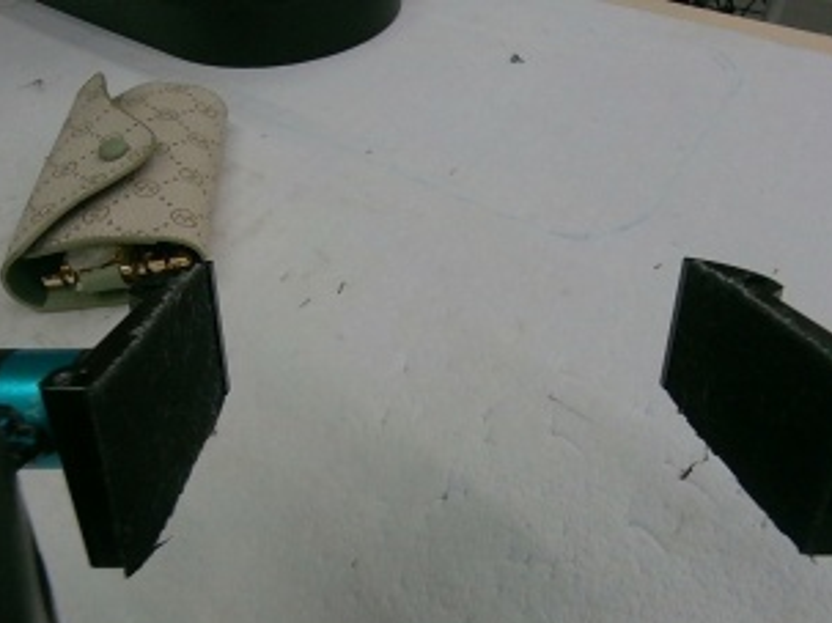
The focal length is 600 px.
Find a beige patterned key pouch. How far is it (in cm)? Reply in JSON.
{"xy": [113, 226], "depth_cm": 18.5}
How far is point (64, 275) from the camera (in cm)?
19.2
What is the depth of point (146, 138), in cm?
20.6
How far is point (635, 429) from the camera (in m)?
0.160
